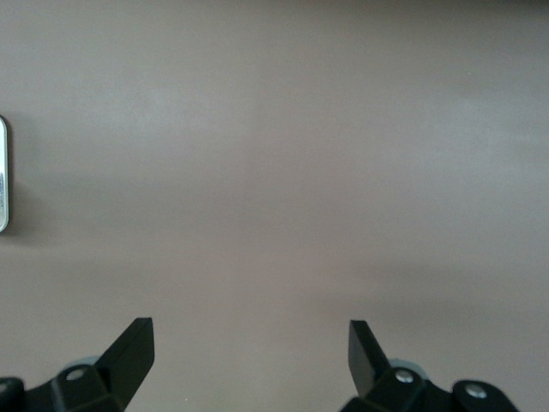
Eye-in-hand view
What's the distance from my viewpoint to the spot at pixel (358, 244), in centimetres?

The camera is 59.5 centimetres from the spot at pixel (358, 244).

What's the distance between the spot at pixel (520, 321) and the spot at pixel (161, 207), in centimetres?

Somewhere around 68.9 centimetres.

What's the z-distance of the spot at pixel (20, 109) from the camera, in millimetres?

I'd estimate 577 millimetres.

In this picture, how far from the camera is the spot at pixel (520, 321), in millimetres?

It's 608 millimetres away.

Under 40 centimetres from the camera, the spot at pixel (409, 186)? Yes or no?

No

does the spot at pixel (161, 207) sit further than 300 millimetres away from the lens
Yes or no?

Yes

